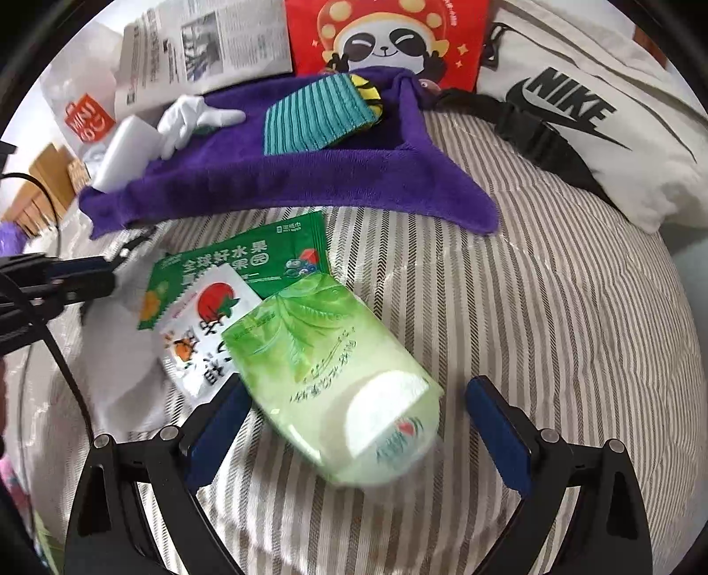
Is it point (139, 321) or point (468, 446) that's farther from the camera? point (139, 321)
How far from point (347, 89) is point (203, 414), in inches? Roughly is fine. 9 inches
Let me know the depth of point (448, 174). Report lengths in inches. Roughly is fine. 5 inches
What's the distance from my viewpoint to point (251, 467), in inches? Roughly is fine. 4 inches
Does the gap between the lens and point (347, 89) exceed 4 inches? yes
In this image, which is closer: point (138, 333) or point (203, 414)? point (203, 414)
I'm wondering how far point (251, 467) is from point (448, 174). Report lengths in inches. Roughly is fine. 7 inches
